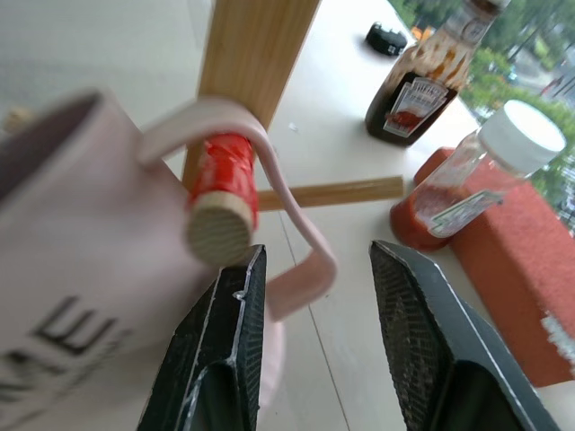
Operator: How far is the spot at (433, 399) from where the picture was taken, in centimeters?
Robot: roughly 6.2 centimeters
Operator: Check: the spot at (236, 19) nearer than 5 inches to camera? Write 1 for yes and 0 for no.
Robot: 1
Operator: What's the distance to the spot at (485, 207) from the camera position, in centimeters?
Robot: roughly 26.5 centimeters
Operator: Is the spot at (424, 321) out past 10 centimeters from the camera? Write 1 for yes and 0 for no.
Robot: 0
